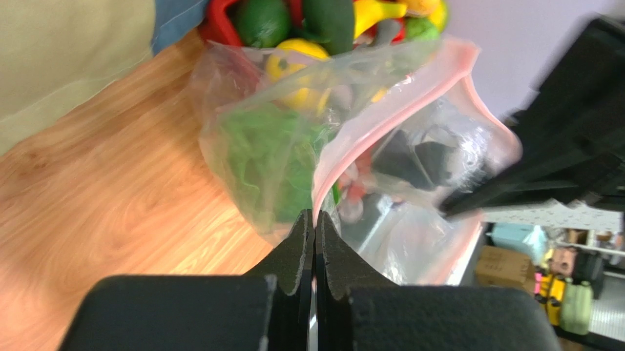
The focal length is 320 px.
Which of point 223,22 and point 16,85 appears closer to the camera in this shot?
point 16,85

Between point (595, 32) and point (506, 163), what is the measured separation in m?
0.075

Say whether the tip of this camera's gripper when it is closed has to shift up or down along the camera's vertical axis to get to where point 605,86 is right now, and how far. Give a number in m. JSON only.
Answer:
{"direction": "up", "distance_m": 0.065}

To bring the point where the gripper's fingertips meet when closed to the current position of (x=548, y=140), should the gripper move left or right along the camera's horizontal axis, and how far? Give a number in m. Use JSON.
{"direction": "right", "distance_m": 0.127}

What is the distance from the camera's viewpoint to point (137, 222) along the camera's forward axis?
36.0 centimetres

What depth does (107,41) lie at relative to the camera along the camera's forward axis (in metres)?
0.246

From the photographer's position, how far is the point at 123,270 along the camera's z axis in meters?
0.351

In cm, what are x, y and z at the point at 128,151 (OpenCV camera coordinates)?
(-20.9, -3.0, 35.0)

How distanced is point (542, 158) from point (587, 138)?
0.021 meters

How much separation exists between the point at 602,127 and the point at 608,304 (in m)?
4.453

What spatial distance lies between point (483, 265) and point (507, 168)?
11.605 ft

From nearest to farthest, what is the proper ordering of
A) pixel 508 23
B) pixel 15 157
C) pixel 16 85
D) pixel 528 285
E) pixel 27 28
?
pixel 27 28 → pixel 16 85 → pixel 15 157 → pixel 508 23 → pixel 528 285

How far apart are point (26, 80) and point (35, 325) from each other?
235 mm

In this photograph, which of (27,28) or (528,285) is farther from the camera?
(528,285)

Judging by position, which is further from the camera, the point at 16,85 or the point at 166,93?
the point at 166,93

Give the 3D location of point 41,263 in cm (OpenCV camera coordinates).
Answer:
(-26.6, 8.2, 30.2)

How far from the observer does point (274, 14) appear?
1.144ft

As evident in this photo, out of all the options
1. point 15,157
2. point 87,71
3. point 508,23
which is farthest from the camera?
point 508,23

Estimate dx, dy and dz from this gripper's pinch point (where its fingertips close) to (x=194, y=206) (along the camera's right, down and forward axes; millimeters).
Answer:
(-156, 17, 255)

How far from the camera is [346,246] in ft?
0.327

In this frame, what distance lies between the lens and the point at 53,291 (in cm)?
30.9

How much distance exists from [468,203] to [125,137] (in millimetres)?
347

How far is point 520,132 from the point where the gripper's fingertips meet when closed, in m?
0.133

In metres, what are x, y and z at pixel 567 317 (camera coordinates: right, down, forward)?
(2.535, 1.402, 3.170)

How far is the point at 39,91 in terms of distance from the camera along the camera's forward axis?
235 millimetres

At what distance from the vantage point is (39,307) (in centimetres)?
30.3

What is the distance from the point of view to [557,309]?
10.682 feet
